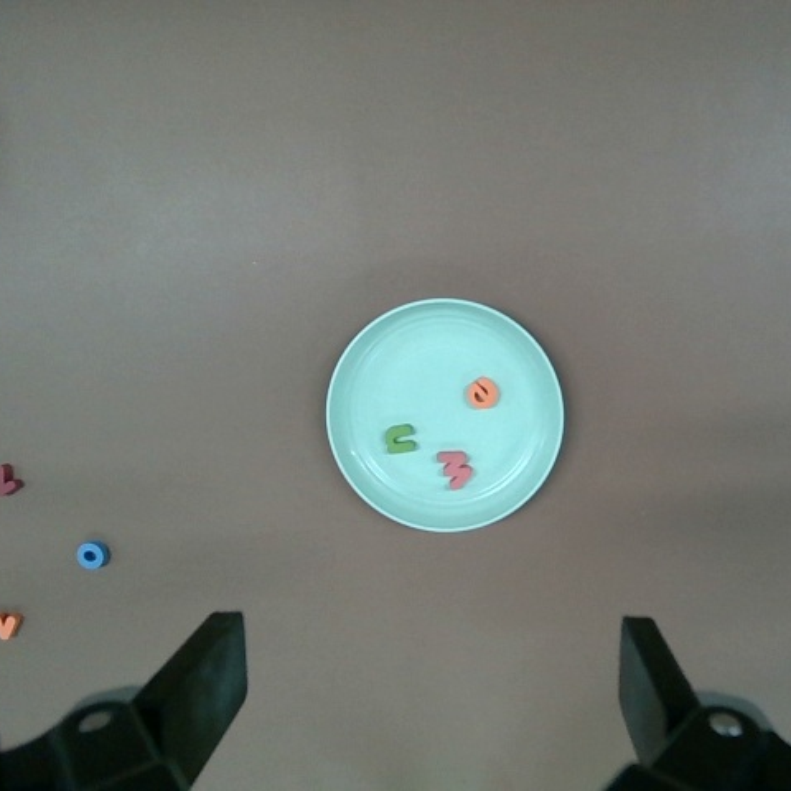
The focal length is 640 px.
(1) How far must the fingertips go to be at the blue plate near column 404, row 378? I need it in m. Format: JSON
Solution: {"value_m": 0.397}
